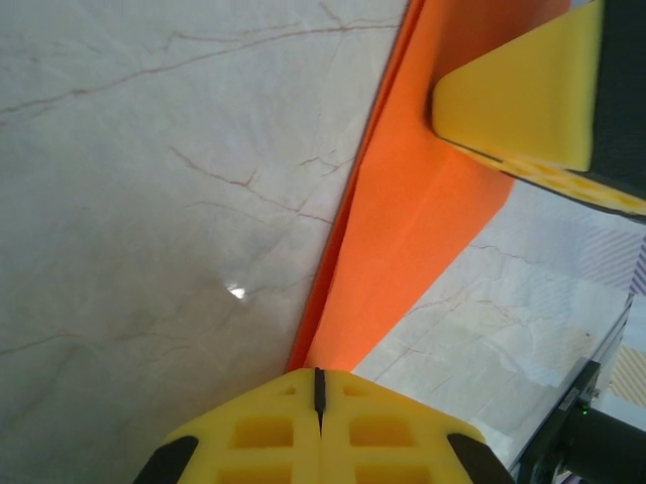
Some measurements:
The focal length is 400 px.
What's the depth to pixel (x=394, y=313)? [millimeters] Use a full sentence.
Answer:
Looking through the camera, pixel (x=394, y=313) is about 123 millimeters away.
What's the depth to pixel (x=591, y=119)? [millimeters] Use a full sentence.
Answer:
Looking through the camera, pixel (x=591, y=119) is about 83 millimeters away.
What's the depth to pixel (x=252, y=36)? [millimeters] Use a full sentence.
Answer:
Looking through the camera, pixel (x=252, y=36) is about 70 millimeters away.
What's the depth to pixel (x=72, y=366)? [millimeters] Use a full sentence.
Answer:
Looking through the camera, pixel (x=72, y=366) is about 62 millimeters away.
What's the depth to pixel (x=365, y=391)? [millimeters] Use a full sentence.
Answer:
Looking through the camera, pixel (x=365, y=391) is about 78 millimeters away.
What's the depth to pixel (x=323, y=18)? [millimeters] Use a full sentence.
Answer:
Looking through the camera, pixel (x=323, y=18) is about 79 millimeters away.
